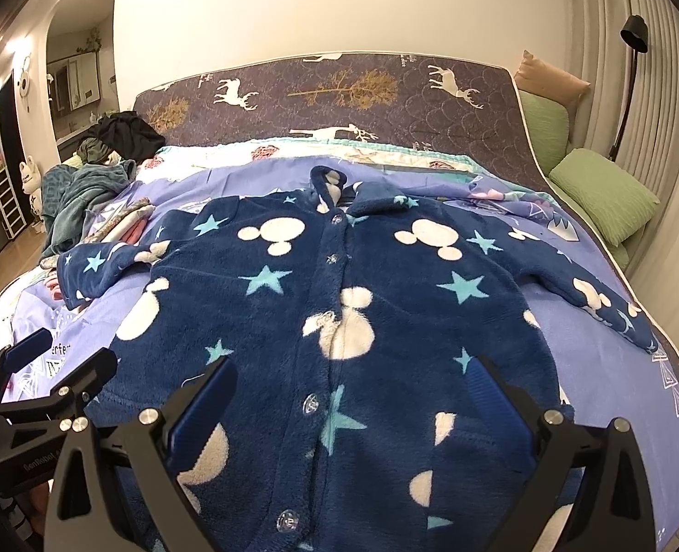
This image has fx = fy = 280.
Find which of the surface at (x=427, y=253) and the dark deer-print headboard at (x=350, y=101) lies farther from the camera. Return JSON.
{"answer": "dark deer-print headboard at (x=350, y=101)"}
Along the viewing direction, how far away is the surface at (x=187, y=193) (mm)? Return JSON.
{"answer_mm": 711}
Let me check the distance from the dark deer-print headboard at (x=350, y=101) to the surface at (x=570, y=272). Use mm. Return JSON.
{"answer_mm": 1027}
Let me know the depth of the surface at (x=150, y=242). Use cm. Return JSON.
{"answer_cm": 39}
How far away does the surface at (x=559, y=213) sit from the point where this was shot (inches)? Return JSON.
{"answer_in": 19}
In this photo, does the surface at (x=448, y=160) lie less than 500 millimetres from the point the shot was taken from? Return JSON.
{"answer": false}
